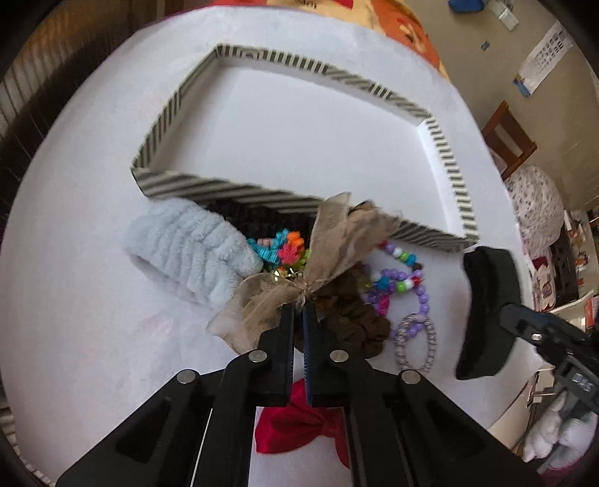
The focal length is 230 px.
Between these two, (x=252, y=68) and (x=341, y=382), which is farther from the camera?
(x=252, y=68)

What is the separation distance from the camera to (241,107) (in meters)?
0.203

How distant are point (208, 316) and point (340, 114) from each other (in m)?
0.262

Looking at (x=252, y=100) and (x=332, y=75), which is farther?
(x=332, y=75)

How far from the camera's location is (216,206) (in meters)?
0.148

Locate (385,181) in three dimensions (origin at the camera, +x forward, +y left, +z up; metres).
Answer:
(0.229, -0.092, 0.076)

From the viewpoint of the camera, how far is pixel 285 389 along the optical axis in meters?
0.066

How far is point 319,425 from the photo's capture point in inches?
4.75

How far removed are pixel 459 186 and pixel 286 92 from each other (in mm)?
247

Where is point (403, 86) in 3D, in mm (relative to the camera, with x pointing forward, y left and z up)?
(330, -202, 321)

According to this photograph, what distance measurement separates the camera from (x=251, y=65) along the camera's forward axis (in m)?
0.227

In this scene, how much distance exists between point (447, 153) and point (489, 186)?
0.226 meters

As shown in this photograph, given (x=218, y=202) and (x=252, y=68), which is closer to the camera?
(x=218, y=202)

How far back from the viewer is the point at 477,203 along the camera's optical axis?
302 mm

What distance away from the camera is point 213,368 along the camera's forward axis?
130 mm

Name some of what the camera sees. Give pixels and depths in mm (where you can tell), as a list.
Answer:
- white worktop (93,318)
- beige bow (325,254): 117 mm

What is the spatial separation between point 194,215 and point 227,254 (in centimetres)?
3.1

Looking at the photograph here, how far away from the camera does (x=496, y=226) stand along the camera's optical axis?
12.30 inches
